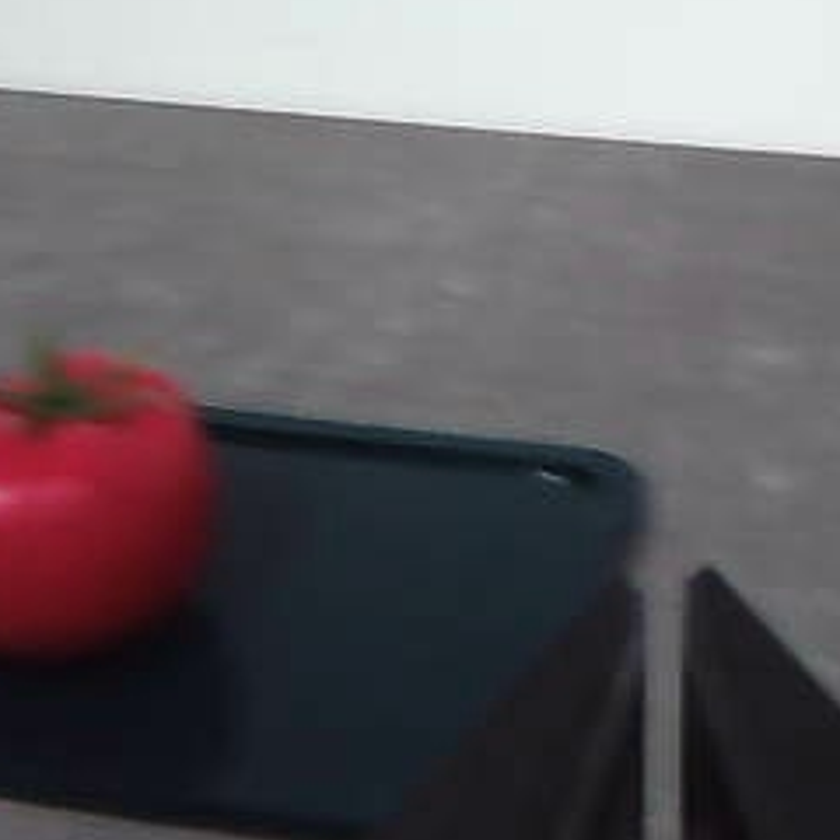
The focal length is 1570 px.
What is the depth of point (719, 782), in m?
0.097
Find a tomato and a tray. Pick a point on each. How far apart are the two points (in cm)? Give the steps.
Tomato: at (50, 505), depth: about 37.8 cm
Tray: at (348, 617), depth: about 43.0 cm
Gap in the image plane: about 7.2 cm
Depth gap = 43.0 - 37.8 = 5.2 cm
Distance = sqrt(gap in the image plane^2 + depth gap^2) = sqrt(7.2^2 + 5.2^2) = 8.9 cm
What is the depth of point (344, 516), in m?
0.474
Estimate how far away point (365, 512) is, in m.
0.474
